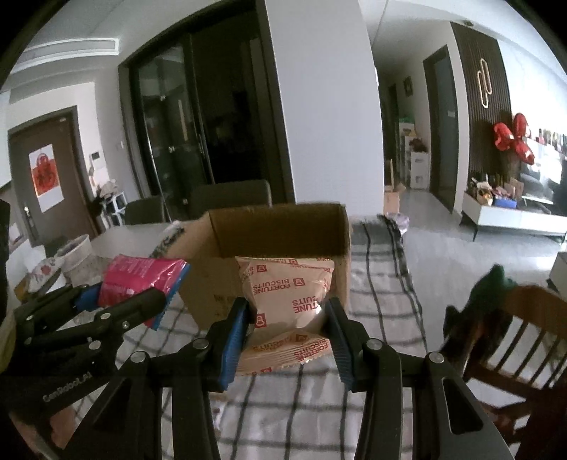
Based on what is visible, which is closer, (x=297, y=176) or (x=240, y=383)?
(x=240, y=383)

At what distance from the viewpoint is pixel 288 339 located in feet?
0.32

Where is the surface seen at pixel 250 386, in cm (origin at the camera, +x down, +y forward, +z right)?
(18.1, 23.2, -4.6)

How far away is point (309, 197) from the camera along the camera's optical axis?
4.673 feet

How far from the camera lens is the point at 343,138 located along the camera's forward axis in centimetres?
117.1

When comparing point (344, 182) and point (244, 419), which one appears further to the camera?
point (344, 182)

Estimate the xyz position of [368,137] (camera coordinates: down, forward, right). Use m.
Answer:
(-0.638, 1.131, 0.483)

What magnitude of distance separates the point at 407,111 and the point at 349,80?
3.16 m

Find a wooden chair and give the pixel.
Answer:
[514, 340]

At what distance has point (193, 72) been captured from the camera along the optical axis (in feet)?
3.95

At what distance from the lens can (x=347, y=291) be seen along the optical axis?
222 millimetres

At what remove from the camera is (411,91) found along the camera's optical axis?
8.756ft

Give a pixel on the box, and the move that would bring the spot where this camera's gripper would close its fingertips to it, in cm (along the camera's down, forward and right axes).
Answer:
(280, 226), offset (-6.4, 22.1, -1.2)

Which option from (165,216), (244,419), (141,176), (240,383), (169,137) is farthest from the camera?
(141,176)

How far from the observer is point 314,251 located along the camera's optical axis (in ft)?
1.18

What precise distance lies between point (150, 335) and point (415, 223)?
2.35 meters

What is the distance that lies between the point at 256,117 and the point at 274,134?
0.706 feet

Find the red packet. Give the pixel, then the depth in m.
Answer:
[142, 280], 0.122 m

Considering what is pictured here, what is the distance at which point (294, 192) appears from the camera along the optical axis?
143.1 cm

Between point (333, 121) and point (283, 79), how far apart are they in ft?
1.35
